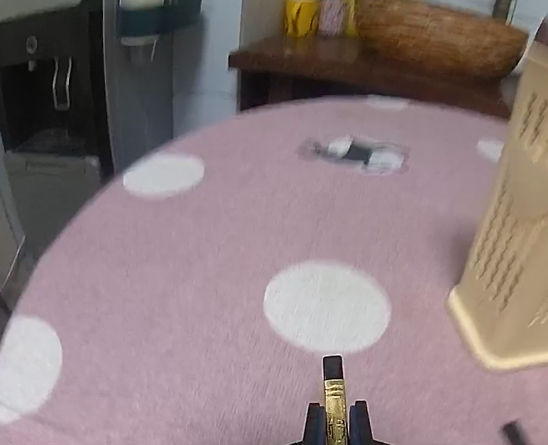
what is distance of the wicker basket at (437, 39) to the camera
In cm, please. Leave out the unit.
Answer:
66.8
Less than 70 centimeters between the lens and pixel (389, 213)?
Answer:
yes
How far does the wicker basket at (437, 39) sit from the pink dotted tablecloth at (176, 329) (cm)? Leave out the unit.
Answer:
70.2
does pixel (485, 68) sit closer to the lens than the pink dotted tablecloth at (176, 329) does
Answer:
no
